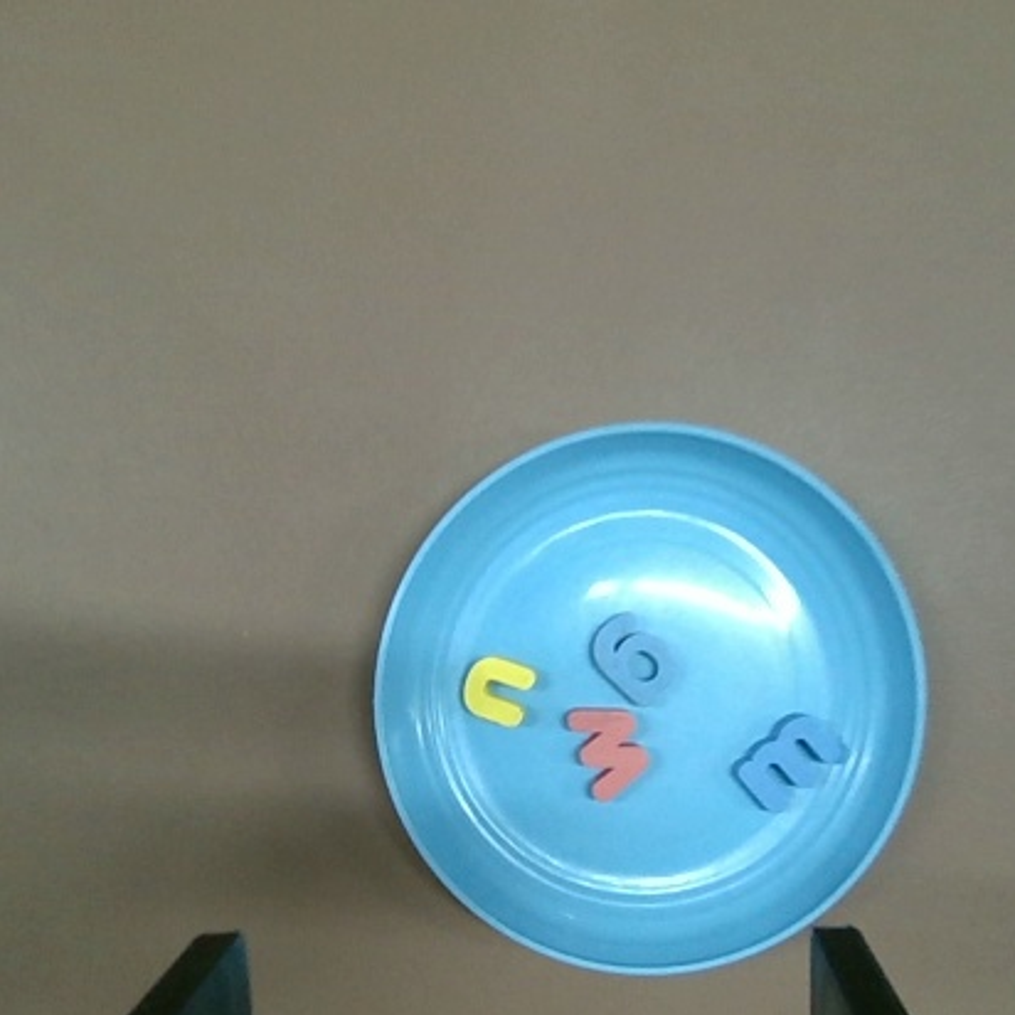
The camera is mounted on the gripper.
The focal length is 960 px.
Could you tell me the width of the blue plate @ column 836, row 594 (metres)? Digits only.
0.198

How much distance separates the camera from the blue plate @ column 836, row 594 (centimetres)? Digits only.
36.0

